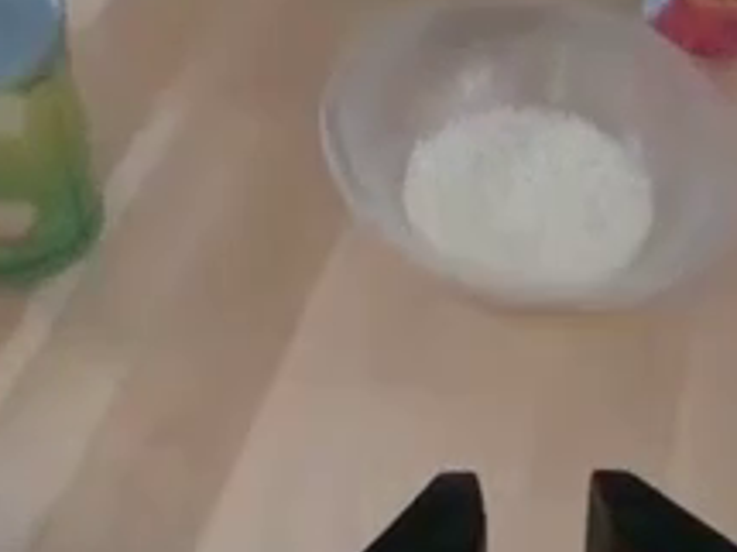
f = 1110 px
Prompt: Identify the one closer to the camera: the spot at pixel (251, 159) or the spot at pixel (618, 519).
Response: the spot at pixel (618, 519)

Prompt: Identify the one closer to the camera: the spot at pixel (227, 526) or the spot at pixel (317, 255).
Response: the spot at pixel (227, 526)

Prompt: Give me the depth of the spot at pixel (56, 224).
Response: 40.1 centimetres

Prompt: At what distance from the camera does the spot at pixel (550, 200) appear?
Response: 43.7 centimetres

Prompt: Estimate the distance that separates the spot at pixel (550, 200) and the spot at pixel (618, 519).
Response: 35.2 centimetres

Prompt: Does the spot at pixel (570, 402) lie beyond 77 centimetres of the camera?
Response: no

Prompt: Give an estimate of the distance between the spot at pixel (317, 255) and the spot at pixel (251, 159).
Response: 5.6 centimetres

